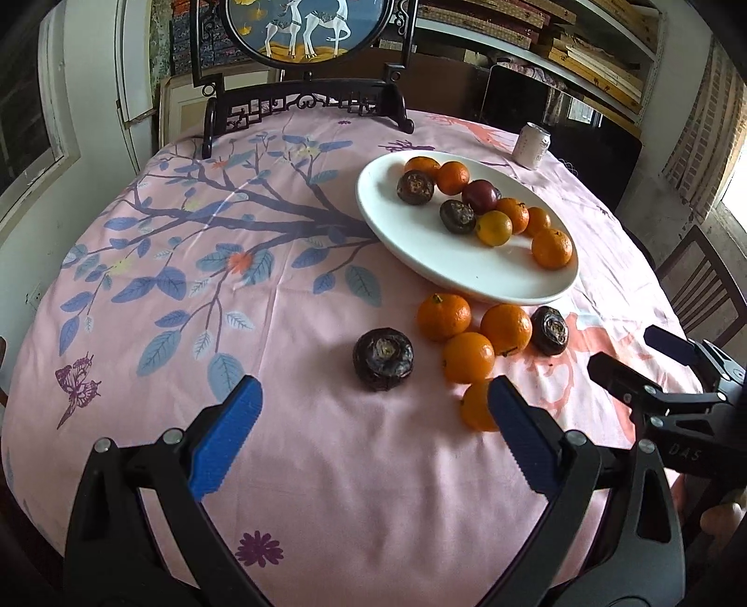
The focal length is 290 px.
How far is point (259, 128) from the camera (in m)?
0.42
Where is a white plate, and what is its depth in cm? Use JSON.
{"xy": [507, 272], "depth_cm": 25.6}
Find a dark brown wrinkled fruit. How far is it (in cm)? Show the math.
Location: (382, 355)
Endpoints: (378, 329), (388, 389)
Size in the image = √((388 - 378)² + (389 - 329)²) = 61 px
Physical size ≈ 3.9 cm
Distance = focal length × physical size / size in the image = 290 × 3.9 / 61 = 18.5 cm
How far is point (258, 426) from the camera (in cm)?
15.0
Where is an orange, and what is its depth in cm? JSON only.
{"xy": [468, 361], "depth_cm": 17.0}
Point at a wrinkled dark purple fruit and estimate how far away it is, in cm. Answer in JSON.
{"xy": [413, 186], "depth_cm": 28.5}
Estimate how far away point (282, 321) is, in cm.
19.9
